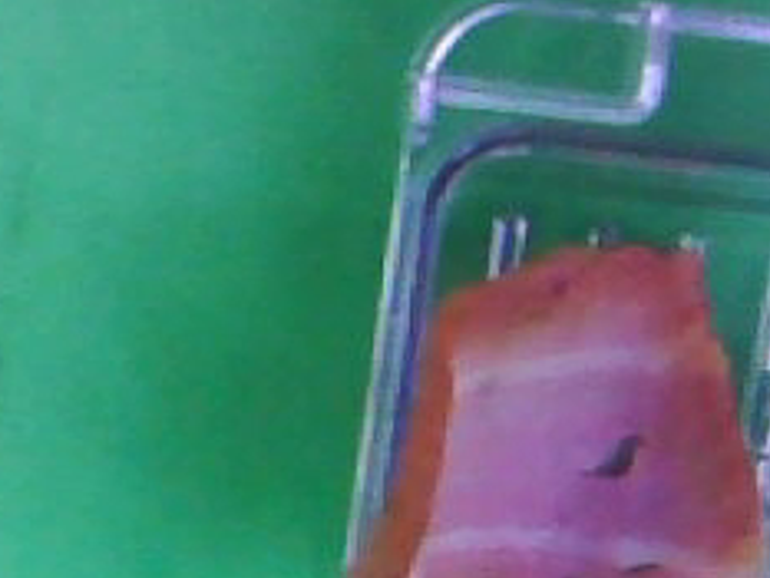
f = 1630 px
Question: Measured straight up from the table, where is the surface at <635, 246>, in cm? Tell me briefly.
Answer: The surface at <635, 246> is 0.0 cm above the table.

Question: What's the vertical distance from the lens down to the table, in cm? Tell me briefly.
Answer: The lens's height over the table is 19.2 cm.

